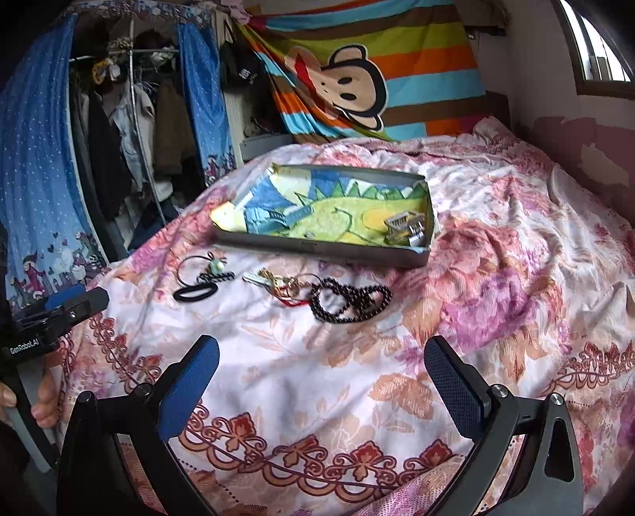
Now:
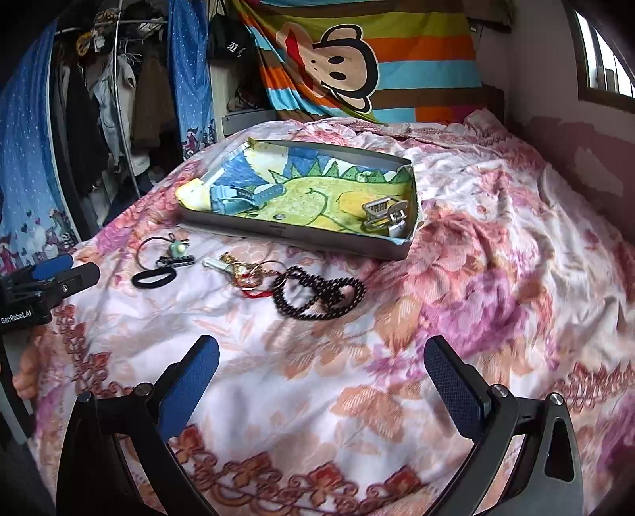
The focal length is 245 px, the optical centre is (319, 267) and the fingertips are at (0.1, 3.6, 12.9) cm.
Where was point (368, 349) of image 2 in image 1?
[398, 339]
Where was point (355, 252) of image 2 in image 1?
[380, 263]
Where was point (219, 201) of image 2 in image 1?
[253, 222]
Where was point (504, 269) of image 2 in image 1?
[515, 267]
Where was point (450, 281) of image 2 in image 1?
[466, 282]
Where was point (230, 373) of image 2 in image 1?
[277, 369]
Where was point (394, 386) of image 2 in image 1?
[422, 374]
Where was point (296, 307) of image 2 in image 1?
[331, 313]
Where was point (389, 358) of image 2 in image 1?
[417, 347]
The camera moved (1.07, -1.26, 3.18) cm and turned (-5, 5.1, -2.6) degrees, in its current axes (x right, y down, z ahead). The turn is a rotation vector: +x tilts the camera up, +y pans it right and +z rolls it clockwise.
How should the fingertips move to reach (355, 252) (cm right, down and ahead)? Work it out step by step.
In image 1: (380, 263)
Lens distortion: small
Corrected for the turn = (380, 263) rotated by (5, -5.1, 2.6) degrees = (358, 244)
Parallax in y = 244 - 252 = -8 px, too small to triangulate
Depth ≈ 29.4 cm
Right of the camera ≈ 4.5 cm
Down from the camera ≈ -1.8 cm
Offset = (right, down, depth) - fingertips = (4.5, -1.8, 29.4) - (0.1, 3.6, 12.9) = (4.4, -5.4, 16.5) cm
Between the fingers? no
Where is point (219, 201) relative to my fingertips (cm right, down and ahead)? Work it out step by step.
In image 1: (253, 222)
Lens distortion: too large to triangulate
Depth ≈ 30.1 cm
Right of the camera ≈ -13.4 cm
Down from the camera ≈ -8.9 cm
Offset = (right, down, depth) - fingertips = (-13.4, -8.9, 30.1) - (0.1, 3.6, 12.9) = (-13.5, -12.5, 17.2) cm
Between the fingers? no
